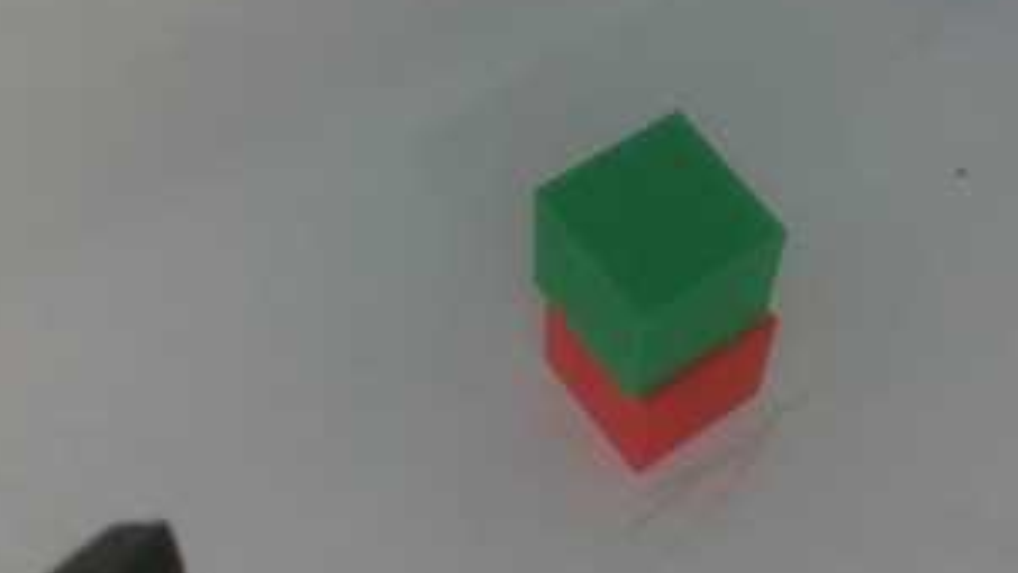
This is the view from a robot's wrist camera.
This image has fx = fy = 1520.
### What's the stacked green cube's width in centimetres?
approx. 6.5 cm

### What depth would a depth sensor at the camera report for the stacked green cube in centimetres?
approx. 40.6 cm

